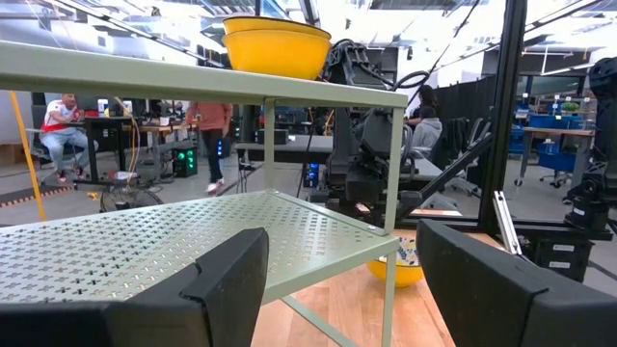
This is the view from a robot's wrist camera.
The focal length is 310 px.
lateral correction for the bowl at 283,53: Left 4cm
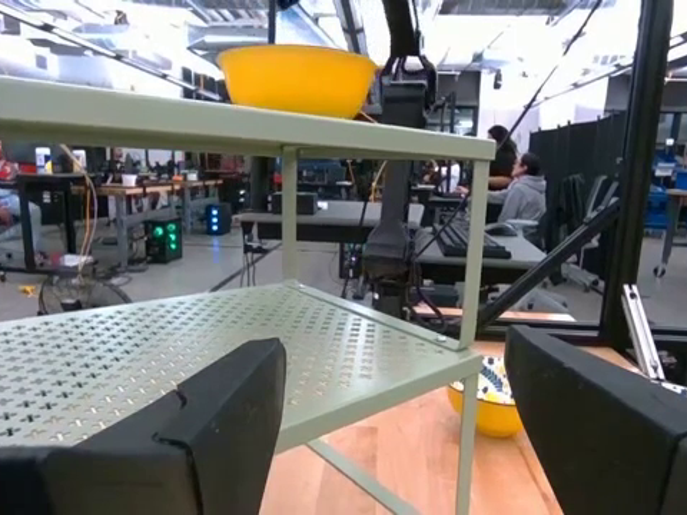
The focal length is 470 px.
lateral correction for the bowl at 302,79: Left 4cm
